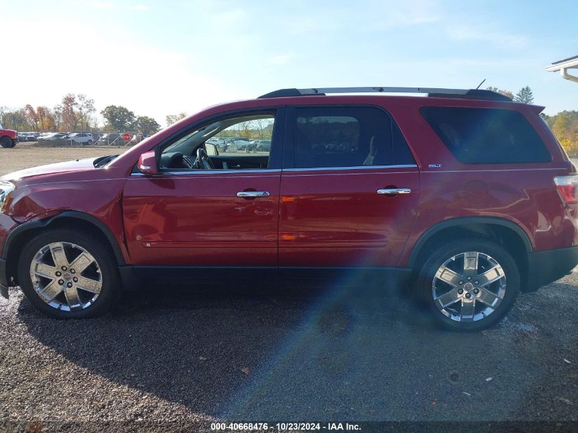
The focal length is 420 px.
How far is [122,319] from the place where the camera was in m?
3.70

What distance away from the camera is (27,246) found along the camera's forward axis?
3535 mm

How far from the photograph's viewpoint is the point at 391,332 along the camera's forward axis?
3549mm

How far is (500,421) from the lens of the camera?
2.46 metres

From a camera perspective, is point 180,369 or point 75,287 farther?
point 75,287

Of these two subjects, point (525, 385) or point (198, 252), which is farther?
point (198, 252)

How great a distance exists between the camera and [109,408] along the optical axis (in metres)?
2.55

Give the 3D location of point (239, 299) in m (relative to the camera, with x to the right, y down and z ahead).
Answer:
(-0.48, 0.81, 4.14)

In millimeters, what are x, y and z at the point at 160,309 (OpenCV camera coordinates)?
(-1185, 857, 3902)

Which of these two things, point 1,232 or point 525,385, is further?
point 1,232

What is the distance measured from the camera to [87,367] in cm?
299

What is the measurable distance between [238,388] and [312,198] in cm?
148

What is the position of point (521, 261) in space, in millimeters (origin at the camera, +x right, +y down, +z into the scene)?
(1948, 378, 3547)

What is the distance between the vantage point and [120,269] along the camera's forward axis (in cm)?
355

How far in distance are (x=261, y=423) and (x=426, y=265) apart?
182cm

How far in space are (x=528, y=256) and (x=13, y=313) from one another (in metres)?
4.46

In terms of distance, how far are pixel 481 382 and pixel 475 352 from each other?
1.33 ft

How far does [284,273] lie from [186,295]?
4.05 feet

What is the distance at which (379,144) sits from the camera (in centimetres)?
346

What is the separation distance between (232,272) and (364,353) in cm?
124

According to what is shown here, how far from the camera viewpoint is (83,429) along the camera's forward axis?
2383mm
